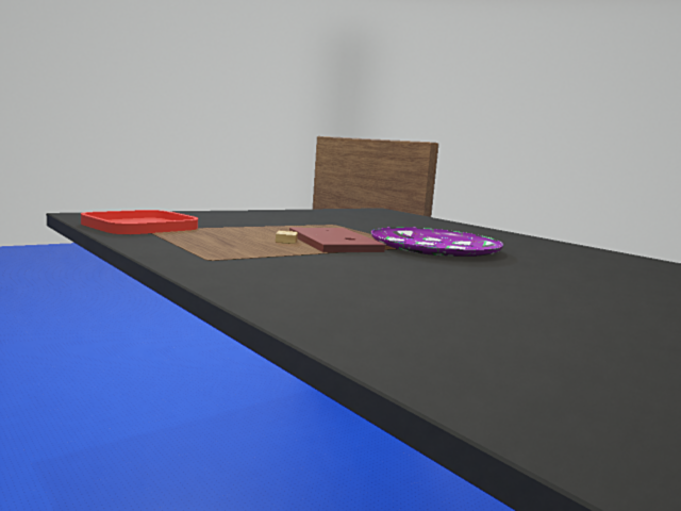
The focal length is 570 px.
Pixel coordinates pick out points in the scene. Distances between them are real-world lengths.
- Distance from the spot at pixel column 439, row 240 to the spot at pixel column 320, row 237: 28.9 cm
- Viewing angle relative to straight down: 79°
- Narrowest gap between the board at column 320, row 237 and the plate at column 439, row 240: 0.6 cm
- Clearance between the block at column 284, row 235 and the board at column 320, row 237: 1.0 cm
